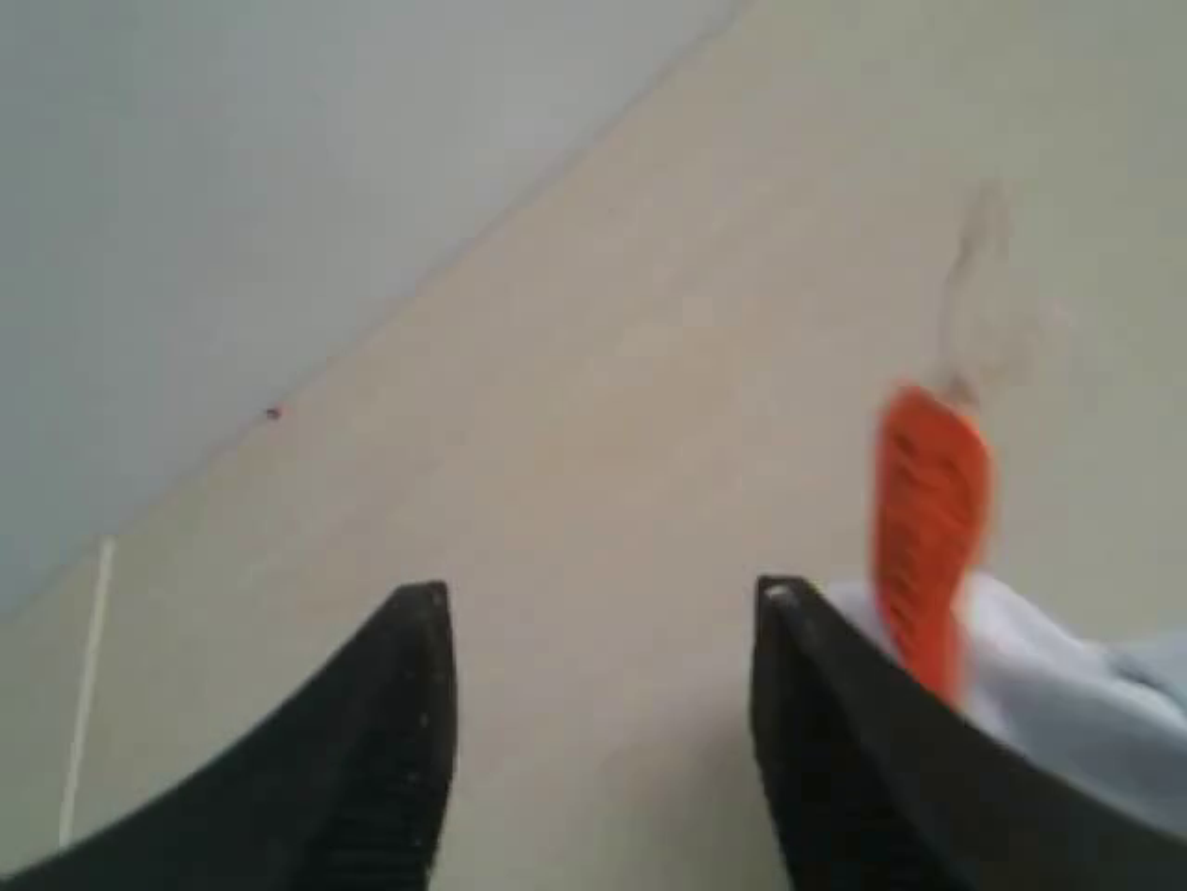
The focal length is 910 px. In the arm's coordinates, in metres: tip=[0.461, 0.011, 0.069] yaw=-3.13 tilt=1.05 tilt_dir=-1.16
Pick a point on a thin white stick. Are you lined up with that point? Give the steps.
Thin white stick: at (108, 542)
Spot straight below the gripper: (872, 778)
Offset right in the picture ≈ -0.359 m
Offset up in the picture ≈ 0.146 m
Picture right, in the arm's axes = (cos(yaw), sin(yaw)) = (cos(-3.13), sin(-3.13)) = (-1.000, -0.012)
Picture up, in the arm's axes = (-sin(yaw), cos(yaw)) = (0.012, -1.000)
Move = offset right × picture right + offset up × picture up = -0.359 × (-1.000, -0.012) + 0.146 × (0.012, -1.000) = (0.361, -0.142) m
Goal = tip + move = (0.461, 0.011) + (0.361, -0.142) = (0.822, -0.131) m
Length of the move = √(0.361² + (-0.142)²) = 0.388 m
Lined up (within 0.02 m)? 0.388 ≥ 0.02, so no
